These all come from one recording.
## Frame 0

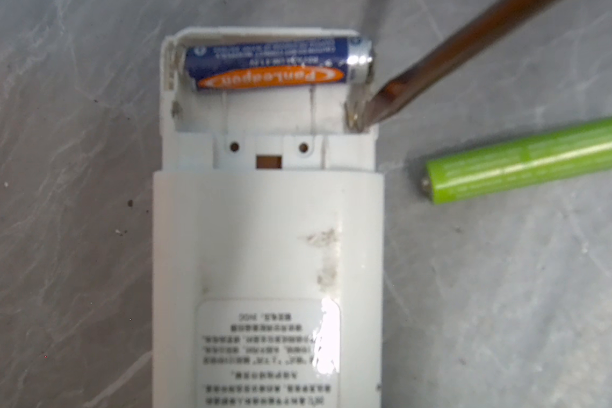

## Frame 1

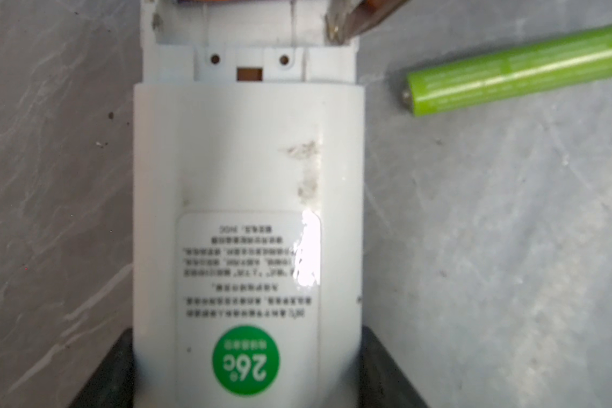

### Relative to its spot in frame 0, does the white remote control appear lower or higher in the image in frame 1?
Higher

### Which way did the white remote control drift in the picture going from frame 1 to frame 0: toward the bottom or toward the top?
Toward the bottom

